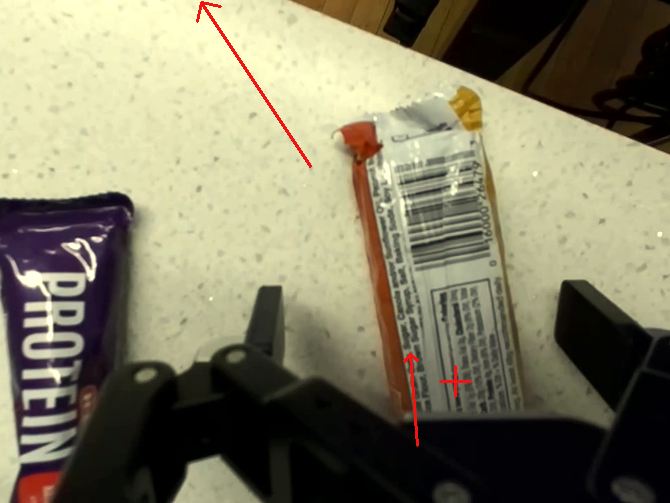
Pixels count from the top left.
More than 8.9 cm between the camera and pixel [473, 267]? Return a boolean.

True

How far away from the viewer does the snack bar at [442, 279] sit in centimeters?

15.0 cm

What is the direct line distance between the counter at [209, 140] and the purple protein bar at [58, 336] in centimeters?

7.9 cm

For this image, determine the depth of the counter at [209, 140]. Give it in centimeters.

17.4 cm

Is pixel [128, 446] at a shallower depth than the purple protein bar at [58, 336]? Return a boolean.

True

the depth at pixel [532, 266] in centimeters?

17.6 cm

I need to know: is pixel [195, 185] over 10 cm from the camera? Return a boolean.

True

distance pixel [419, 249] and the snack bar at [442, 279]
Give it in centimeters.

1.1 cm

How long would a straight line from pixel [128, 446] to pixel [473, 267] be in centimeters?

10.3 cm

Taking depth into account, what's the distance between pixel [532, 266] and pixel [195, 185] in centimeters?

11.9 cm

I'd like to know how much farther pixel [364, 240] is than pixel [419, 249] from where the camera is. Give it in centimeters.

2.6 cm

